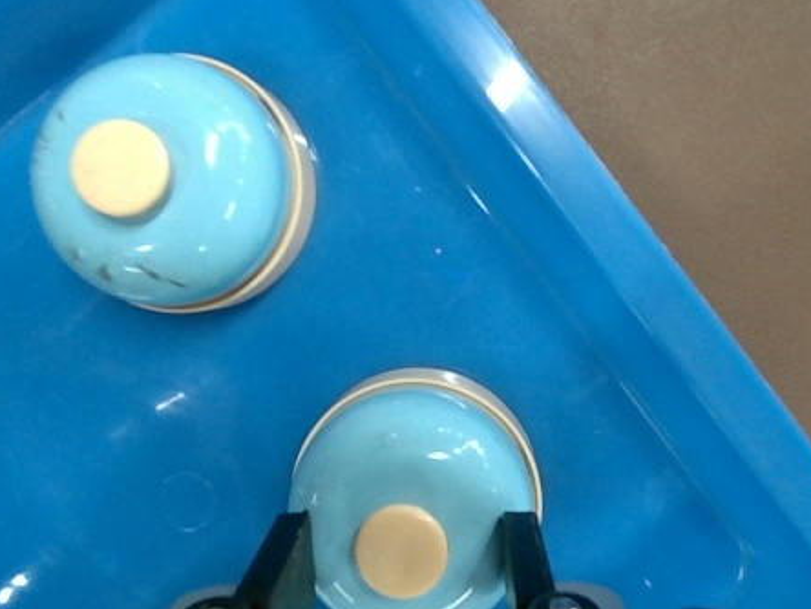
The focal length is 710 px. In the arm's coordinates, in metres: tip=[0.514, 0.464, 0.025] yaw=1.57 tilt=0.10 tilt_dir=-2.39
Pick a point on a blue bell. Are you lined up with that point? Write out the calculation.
Blue bell: at (413, 480)
Where the gripper would land: (405, 547)
Gap right in the image ≈ 0.004 m
Gap up in the image ≈ 0.021 m
Image right, in the arm's axes = (cos(yaw), sin(yaw)) = (cos(1.57), sin(1.57)) = (0.001, 1.000)
Image up, in the arm's axes = (-sin(yaw), cos(yaw)) = (-1.000, 0.001)
Move = gap right * image right + gap up * image up = 0.004 * (0.001, 1.000) + 0.021 * (-1.000, 0.001) = (-0.021, 0.004) m
Target = tip + move = (0.514, 0.464) + (-0.021, 0.004) = (0.493, 0.468) m
Distance to move = sqrt((-0.021)^2 + 0.004^2) = 0.021 m
Lined up (within 0.02 m)? 0.021 >= 0.02, so no
